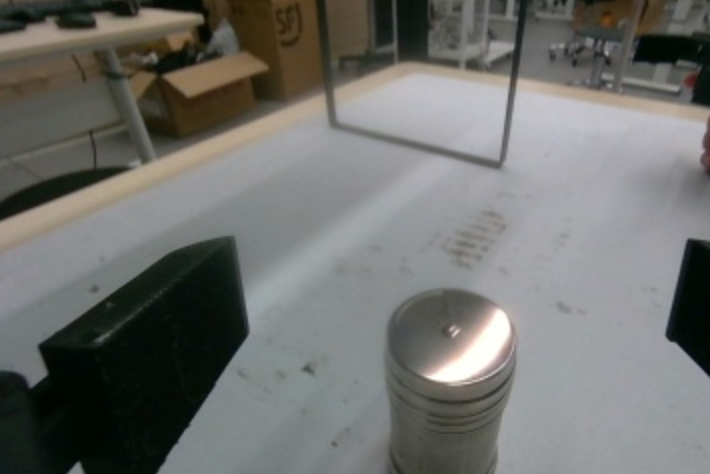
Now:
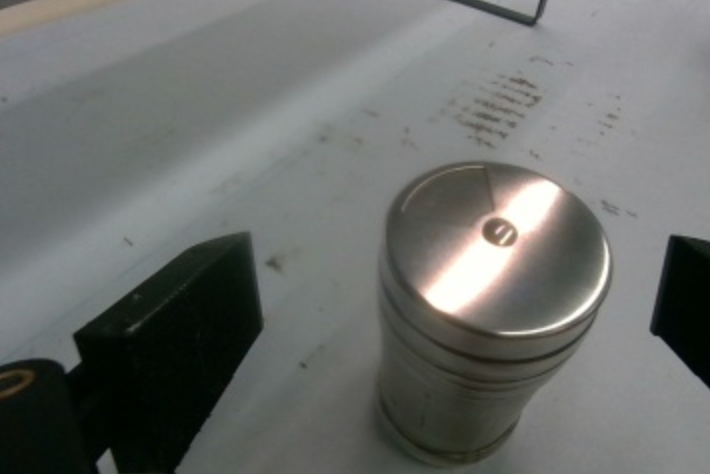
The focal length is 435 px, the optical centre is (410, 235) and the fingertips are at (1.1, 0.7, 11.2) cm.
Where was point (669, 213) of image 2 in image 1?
[610, 308]
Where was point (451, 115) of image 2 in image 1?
[437, 245]
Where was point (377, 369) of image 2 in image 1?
[388, 439]
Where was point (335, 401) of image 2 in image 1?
[359, 469]
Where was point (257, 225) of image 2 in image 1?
[293, 340]
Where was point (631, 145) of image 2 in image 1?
[580, 257]
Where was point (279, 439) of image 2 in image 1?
out of view
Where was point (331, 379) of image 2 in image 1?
[356, 452]
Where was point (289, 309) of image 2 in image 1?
[321, 402]
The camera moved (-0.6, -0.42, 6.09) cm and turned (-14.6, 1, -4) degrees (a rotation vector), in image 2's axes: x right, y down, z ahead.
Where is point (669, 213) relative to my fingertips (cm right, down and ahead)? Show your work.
Same point in image 1: (610, 308)
Lens distortion: small
With the camera's turn undone = (610, 308) rotated by (14.6, -1, 4) degrees = (597, 210)
Disparity in x = 597 - 669 = -72 px
Pixels from centre = 597 - 410 = 187 px
Depth = (focal length · move right - pixels from centre · move ahead) / disparity = (435 · (-0.6) - 187 · 6.09) / (-72) = (-261 - 1138.83) / (-72) = -1399.83 / (-72) = 19.4 cm
Right of the camera = (x - centre x) · depth / focal length = (669 - 410) · 19.4 / 435 = 11.6 cm
Down from the camera = (y - centre y) · depth / focal length = (213 - 235) · 19.4 / 435 = -1.0 cm
From the fingertips = (right, down, depth) - fingertips = (11.6, -1.0, 19.4) - (1.1, 0.7, 11.2) = (10.5, -1.7, 8.2) cm
Would closing now pinch that exact spot? no
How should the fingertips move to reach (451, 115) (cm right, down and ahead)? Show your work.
Same point in image 1: (437, 245)
Lens distortion: small
With the camera's turn undone = (437, 245) rotated by (14.6, -1, 4) degrees = (433, 134)
Disparity in y = 134 - 115 = 19 px
Pixels from centre = 134 - 235 = -101 px
Depth = (focal length · move down - pixels from centre · move ahead) / disparity = (435 · (-0.42) - (-101) · 6.09) / 19 = (-182.7 - (-615.09)) / 19 = 432.39 / 19 = 22.8 cm
Right of the camera = (x - centre x) · depth / focal length = (451 - 410) · 22.8 / 435 = 2.1 cm
Down from the camera = (y - centre y) · depth / focal length = (115 - 235) · 22.8 / 435 = -6.3 cm
From the fingertips = (right, down, depth) - fingertips = (2.1, -6.3, 22.8) - (1.1, 0.7, 11.2) = (1.0, -7.0, 11.6) cm
Would closing now pinch that exact spot? no
